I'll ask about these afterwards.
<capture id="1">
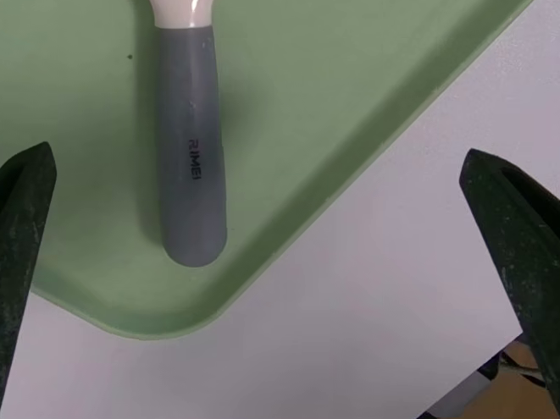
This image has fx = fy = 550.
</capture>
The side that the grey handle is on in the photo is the left.
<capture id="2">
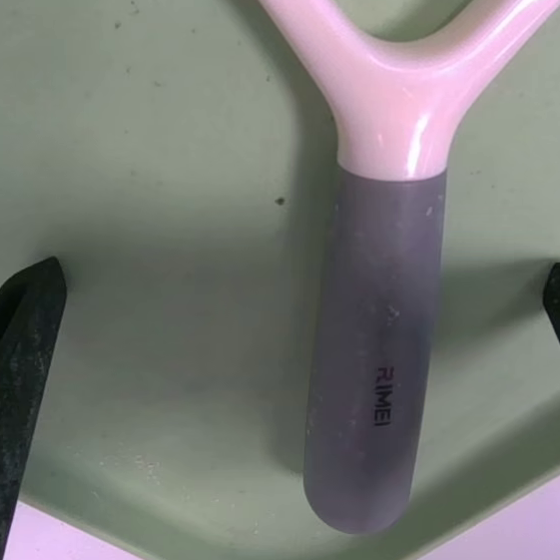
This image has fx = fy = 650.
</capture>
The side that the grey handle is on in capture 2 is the right.
